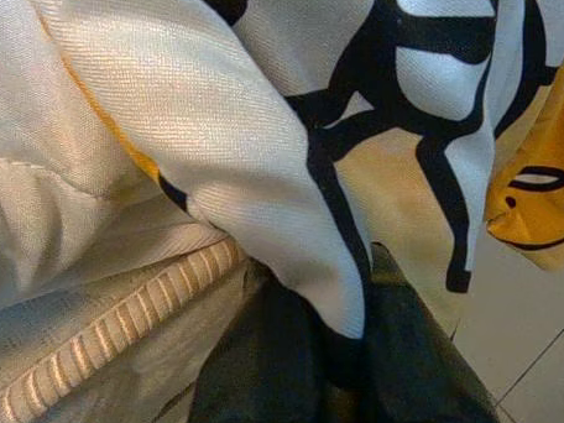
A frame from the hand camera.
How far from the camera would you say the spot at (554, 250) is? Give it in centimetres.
Roughly 25.0 centimetres from the viewpoint.
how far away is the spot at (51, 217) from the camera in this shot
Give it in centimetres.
The depth is 7.8 centimetres.
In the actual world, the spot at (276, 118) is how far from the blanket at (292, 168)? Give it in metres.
Roughly 0.007 metres in a straight line.
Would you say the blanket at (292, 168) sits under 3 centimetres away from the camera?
no
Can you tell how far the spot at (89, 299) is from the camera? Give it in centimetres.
It's 10.1 centimetres away.
